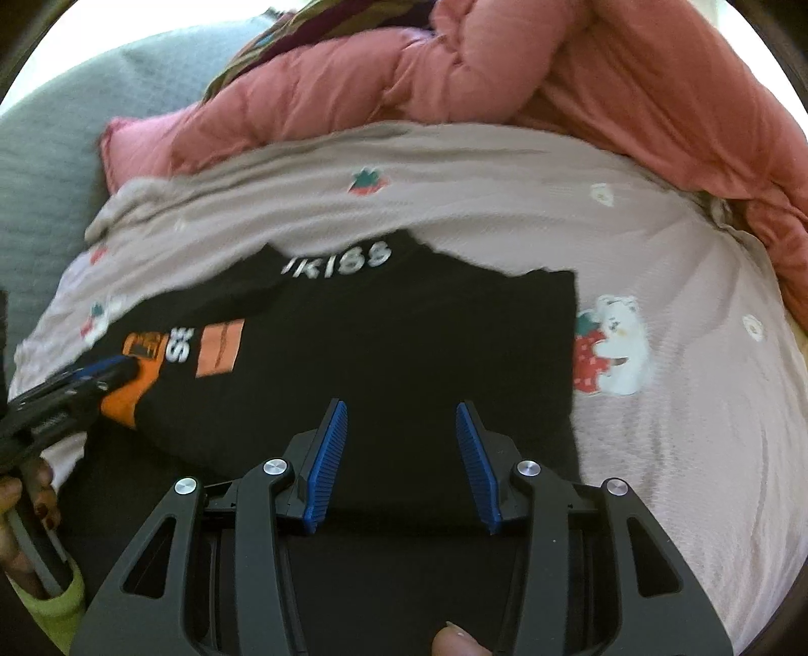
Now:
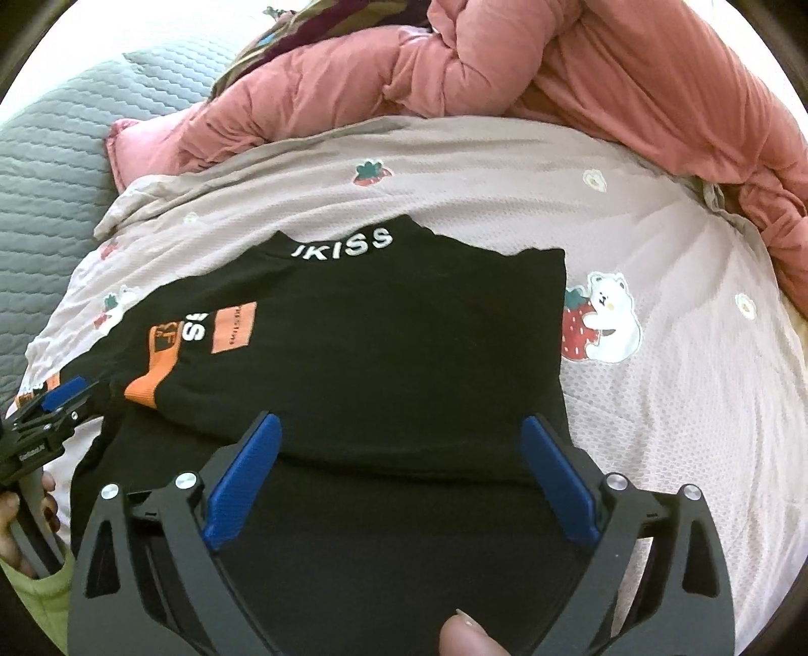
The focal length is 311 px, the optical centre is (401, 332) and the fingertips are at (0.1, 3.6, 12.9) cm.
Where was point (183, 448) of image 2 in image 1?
[167, 476]
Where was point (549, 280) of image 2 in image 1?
[558, 304]
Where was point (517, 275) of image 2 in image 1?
[524, 298]
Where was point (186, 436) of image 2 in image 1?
[169, 464]
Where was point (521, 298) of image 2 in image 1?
[530, 326]
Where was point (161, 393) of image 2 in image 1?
[142, 413]
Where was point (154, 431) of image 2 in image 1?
[137, 454]
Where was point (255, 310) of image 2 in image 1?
[242, 330]
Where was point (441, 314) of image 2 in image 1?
[442, 343]
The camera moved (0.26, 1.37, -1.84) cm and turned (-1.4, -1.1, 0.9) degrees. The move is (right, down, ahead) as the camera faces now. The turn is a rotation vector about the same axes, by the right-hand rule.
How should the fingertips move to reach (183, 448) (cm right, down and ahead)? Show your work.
In image 1: (167, 476)
Lens distortion: too large to triangulate
Depth: about 16.6 cm
Right of the camera: about -15.3 cm
Down from the camera: about 8.1 cm
Offset = (right, down, depth) - fingertips = (-15.3, 8.1, 16.6) - (0.1, 3.6, 12.9) = (-15.4, 4.5, 3.7) cm
Between the fingers? no
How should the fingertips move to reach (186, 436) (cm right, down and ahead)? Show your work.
In image 1: (169, 464)
Lens distortion: too large to triangulate
Depth: about 17.3 cm
Right of the camera: about -15.4 cm
Down from the camera: about 7.4 cm
Offset = (right, down, depth) - fingertips = (-15.4, 7.4, 17.3) - (0.1, 3.6, 12.9) = (-15.5, 3.8, 4.4) cm
Between the fingers? no
